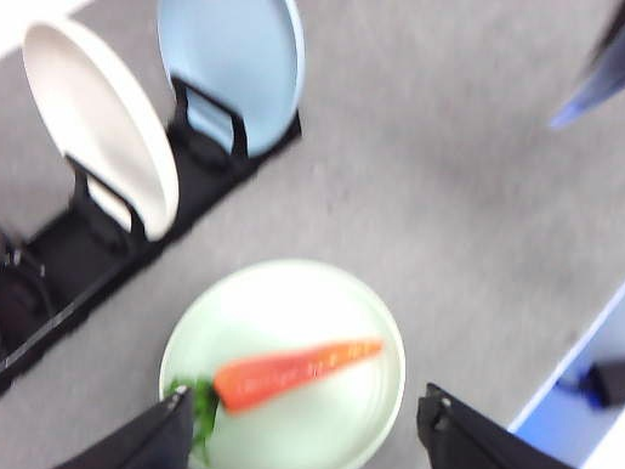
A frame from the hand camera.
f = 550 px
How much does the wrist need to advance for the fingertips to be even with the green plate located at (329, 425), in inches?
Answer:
10.4 inches
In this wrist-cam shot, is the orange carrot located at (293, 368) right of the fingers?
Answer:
no
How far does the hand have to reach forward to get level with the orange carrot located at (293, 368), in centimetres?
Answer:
28.7 centimetres
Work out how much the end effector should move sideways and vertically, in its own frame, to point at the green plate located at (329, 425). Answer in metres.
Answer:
0.018 metres right and 0.186 metres down
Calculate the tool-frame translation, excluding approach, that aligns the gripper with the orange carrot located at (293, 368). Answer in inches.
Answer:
0.5 inches left and 5.7 inches down
